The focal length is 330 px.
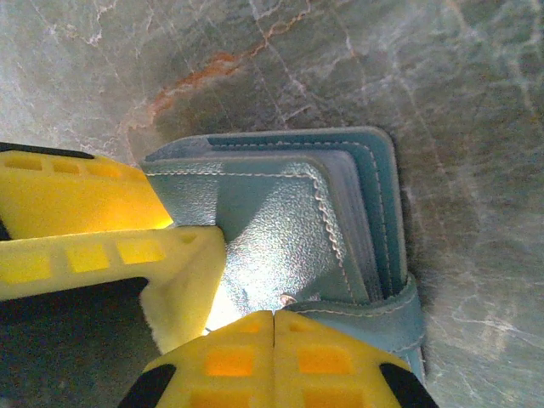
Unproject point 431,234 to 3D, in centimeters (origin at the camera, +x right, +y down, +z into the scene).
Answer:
(3.8, 0.8, 8.1)

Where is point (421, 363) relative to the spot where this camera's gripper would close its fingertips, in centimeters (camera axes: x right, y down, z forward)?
(4.8, 1.8, 1.5)

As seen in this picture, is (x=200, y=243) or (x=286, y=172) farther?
(x=200, y=243)

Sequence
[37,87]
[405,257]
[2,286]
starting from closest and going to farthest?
1. [2,286]
2. [405,257]
3. [37,87]

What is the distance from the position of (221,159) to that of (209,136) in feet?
0.091

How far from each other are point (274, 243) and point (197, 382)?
0.038 metres

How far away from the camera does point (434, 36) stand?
2.23 inches

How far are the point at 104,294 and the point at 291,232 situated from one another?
4.2cm

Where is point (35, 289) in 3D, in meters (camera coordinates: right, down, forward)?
(-0.044, 0.016, 0.061)

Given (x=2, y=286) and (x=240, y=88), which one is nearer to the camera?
(x=2, y=286)

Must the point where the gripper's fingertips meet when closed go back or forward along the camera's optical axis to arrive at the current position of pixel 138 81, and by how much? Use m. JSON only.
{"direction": "forward", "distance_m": 0.019}

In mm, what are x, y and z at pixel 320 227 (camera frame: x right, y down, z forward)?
(10, 6, 74)

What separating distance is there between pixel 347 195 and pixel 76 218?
95mm

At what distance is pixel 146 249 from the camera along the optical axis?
8.4cm

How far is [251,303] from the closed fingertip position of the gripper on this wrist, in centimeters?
2.4

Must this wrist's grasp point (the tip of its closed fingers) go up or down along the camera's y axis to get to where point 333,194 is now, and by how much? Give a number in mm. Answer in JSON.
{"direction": "up", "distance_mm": 37}

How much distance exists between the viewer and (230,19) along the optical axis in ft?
0.254

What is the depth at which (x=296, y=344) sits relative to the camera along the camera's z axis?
71 millimetres

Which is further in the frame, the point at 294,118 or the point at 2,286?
the point at 294,118

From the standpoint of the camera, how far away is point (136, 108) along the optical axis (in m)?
0.122

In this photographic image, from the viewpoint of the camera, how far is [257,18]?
2.89 inches

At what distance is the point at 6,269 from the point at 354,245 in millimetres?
72

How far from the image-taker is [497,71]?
55 millimetres

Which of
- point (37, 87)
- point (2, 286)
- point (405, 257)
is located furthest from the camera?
point (37, 87)

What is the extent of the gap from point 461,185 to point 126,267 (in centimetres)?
7.5

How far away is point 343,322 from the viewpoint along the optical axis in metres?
0.087

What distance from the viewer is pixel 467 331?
0.094 meters
